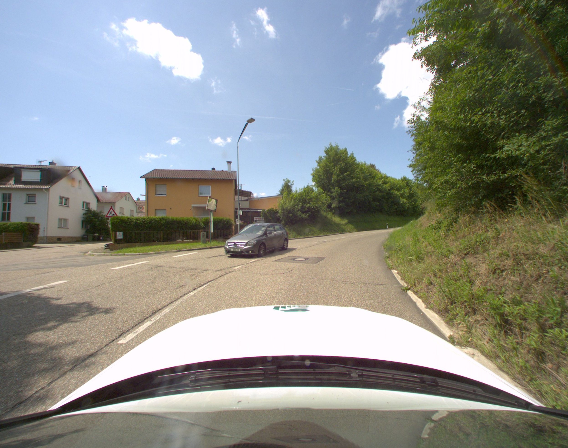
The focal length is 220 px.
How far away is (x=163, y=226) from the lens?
16.0m

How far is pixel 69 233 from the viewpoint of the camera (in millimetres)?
30217

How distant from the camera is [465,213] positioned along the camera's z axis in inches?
228

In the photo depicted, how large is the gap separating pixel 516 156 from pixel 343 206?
106 feet

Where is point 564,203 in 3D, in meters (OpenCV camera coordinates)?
(3.98, -0.28, 3.05)

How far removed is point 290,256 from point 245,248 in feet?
6.96

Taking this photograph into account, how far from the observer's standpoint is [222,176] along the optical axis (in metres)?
25.6

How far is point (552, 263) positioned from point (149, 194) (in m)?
27.8

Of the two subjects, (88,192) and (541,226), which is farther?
(88,192)

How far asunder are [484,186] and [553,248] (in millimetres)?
3701

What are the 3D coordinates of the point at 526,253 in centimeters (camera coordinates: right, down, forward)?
(299, 36, 266)

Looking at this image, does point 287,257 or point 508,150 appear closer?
point 508,150

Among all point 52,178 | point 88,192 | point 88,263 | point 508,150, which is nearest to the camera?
point 508,150

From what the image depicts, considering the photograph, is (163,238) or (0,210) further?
(0,210)

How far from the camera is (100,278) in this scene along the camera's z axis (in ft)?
20.5

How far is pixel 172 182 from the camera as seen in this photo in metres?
24.4

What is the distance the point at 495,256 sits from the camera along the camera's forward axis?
3.21m

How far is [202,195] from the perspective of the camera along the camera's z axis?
2503 cm

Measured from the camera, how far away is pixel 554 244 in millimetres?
2436

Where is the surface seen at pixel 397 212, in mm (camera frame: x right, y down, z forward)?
(27578, -2821, 52904)

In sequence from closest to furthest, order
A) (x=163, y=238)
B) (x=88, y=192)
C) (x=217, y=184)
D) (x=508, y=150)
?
(x=508, y=150), (x=163, y=238), (x=217, y=184), (x=88, y=192)

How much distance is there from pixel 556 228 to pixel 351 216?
120 ft

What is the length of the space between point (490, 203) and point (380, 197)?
156 feet
